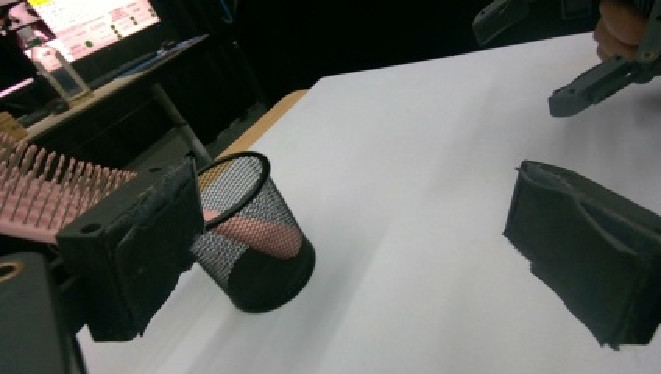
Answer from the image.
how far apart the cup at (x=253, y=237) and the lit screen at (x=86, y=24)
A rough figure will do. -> About 1.68 meters
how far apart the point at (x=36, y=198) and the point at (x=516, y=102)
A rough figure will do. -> About 0.42 meters
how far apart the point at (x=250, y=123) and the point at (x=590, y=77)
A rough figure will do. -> About 2.39 meters
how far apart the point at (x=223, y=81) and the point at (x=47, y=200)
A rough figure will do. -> About 2.40 meters
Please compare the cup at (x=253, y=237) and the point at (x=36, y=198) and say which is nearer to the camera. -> The point at (x=36, y=198)
